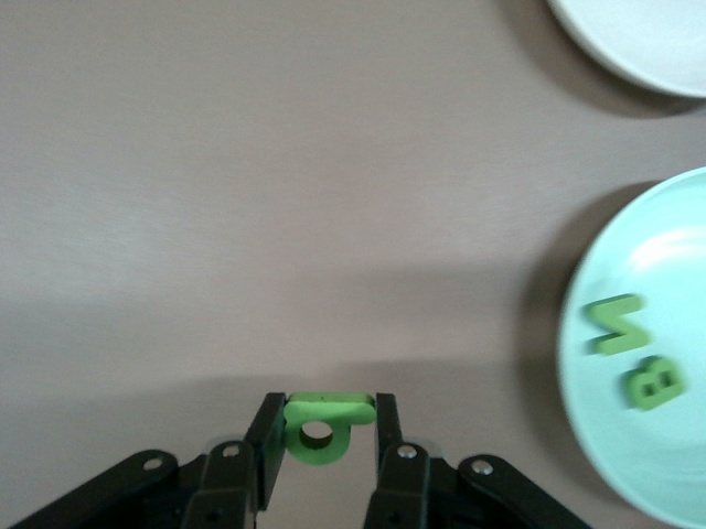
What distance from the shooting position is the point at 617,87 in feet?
0.816

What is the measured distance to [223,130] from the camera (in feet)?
0.745

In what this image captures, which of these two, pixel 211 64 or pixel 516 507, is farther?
pixel 211 64

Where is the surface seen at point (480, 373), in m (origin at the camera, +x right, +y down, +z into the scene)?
(0.070, 0.059, 0.242)

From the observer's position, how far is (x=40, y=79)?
0.218m

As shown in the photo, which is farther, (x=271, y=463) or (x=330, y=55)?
(x=330, y=55)

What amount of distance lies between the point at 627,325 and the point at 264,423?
0.210 metres

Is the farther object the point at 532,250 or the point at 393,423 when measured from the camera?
the point at 532,250

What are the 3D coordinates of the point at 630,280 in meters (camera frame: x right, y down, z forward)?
(0.159, 0.007, 0.246)

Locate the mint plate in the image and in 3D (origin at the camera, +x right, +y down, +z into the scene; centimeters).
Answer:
(586, 363), at (12.9, 5.3, 23.8)

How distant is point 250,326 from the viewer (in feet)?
0.753

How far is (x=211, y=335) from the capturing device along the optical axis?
22.7 cm

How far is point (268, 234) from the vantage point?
23.0 cm

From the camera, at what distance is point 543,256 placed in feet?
0.805

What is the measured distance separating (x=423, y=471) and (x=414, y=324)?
5.18 inches

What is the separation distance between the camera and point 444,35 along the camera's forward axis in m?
0.238

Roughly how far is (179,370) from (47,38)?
185 millimetres

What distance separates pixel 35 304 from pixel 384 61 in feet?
0.740
